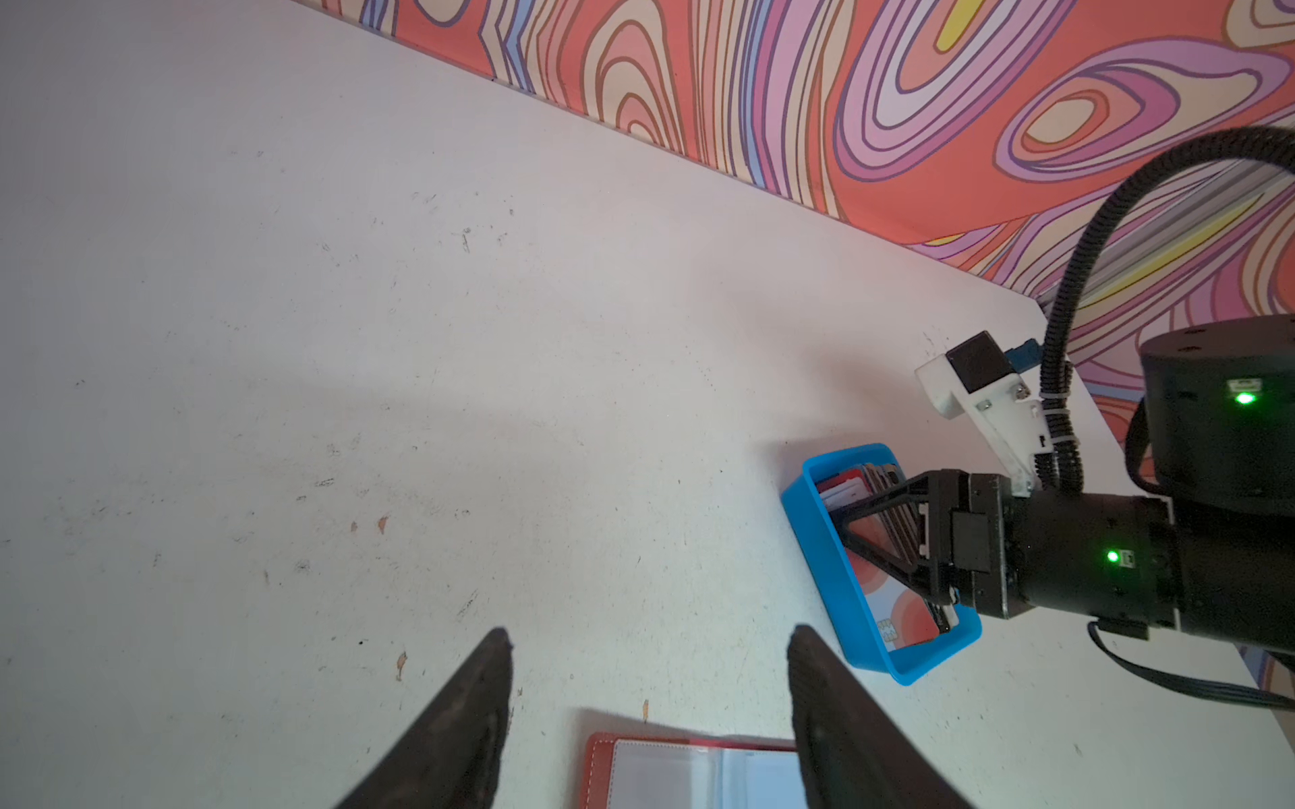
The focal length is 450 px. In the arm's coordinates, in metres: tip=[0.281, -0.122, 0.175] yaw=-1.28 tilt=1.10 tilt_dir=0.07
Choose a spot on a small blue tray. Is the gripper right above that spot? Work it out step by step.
Small blue tray: at (910, 661)
Where the gripper would land: (514, 697)
Error right in the picture ≈ 0.229 m
Error up in the picture ≈ 0.017 m
Picture right, in the arm's axes = (cos(yaw), sin(yaw)) = (cos(-1.28), sin(-1.28)) = (0.287, -0.958)
Picture up, in the arm's axes = (-sin(yaw), cos(yaw)) = (0.958, 0.287)
Move = error right * picture right + error up * picture up = 0.229 * (0.287, -0.958) + 0.017 * (0.958, 0.287) = (0.082, -0.215) m
Target = tip + move = (0.281, -0.122) + (0.082, -0.215) = (0.363, -0.337) m
Length of the move = sqrt(0.082^2 + (-0.215)^2) = 0.230 m
Lined up (within 0.02 m)? 0.230 >= 0.02, so no
